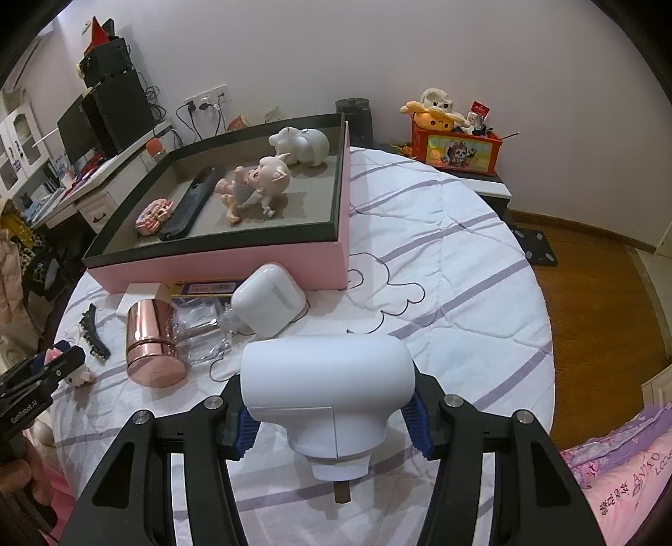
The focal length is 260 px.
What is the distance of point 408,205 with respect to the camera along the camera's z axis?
228mm

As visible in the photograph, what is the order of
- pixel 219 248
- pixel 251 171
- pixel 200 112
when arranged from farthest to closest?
pixel 200 112 → pixel 251 171 → pixel 219 248

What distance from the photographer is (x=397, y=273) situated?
0.185m

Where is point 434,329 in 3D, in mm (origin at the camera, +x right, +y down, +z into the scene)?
(66, 27, 156)

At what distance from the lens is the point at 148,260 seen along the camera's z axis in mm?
170

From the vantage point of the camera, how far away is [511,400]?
11.8cm

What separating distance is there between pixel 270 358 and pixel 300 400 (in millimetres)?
16

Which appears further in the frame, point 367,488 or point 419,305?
point 419,305

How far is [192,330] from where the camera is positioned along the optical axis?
0.168 meters

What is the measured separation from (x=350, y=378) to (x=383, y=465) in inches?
3.18

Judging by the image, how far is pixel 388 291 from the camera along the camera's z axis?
0.585 feet

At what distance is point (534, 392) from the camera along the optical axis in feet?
0.383

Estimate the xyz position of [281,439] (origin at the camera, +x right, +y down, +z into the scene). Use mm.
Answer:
(-28, 86, 127)

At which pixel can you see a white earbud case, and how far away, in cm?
(269,303), 15.6 cm

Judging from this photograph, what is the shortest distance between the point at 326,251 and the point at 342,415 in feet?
0.341

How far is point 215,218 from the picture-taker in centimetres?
25.7

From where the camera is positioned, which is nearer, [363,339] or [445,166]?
[363,339]
